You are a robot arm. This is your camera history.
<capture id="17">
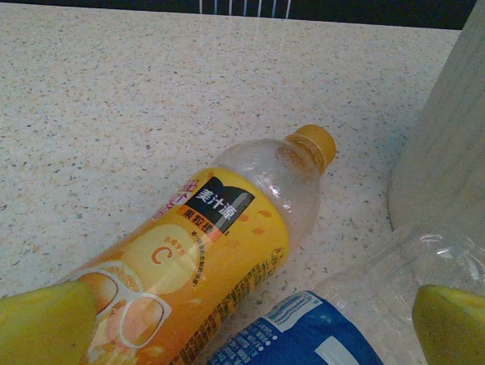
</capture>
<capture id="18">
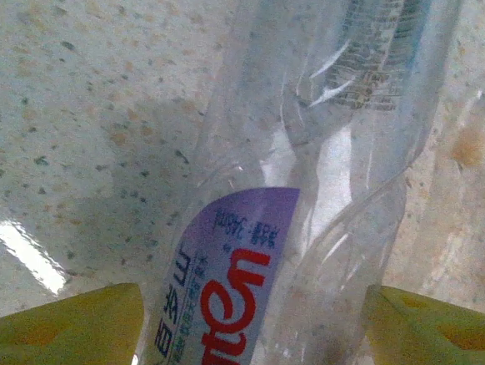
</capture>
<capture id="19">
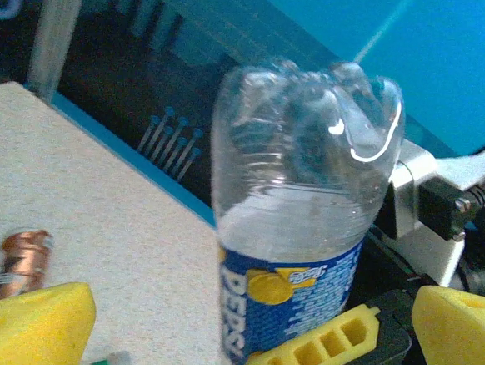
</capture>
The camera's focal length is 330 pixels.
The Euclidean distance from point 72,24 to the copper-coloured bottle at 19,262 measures 480 millimetres.
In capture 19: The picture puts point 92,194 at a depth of 581 millimetres.
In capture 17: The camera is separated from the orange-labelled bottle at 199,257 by 121 millimetres.
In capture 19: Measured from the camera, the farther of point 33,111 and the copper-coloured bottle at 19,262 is point 33,111.
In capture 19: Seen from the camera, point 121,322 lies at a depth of 460 millimetres.
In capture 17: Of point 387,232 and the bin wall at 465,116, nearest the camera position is the bin wall at 465,116.
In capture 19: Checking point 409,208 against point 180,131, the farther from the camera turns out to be point 180,131.
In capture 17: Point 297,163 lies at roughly 169 millimetres from the camera.
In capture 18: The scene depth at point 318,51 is 106 millimetres.
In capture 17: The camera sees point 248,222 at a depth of 134 millimetres.
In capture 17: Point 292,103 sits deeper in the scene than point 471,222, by 144 millimetres.
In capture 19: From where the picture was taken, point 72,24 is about 636 millimetres away.
